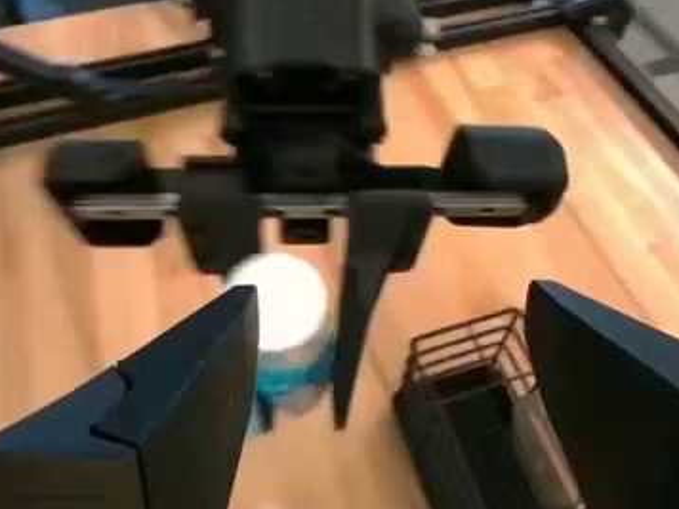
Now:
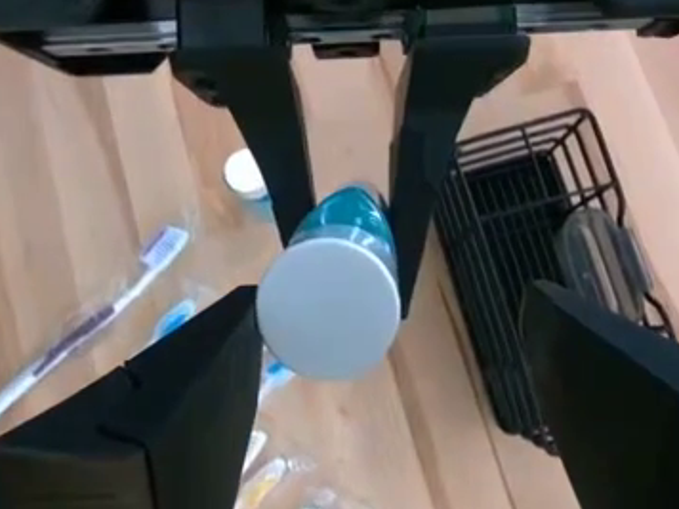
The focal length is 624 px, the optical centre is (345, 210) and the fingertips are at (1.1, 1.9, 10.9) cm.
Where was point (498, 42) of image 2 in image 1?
[413, 200]
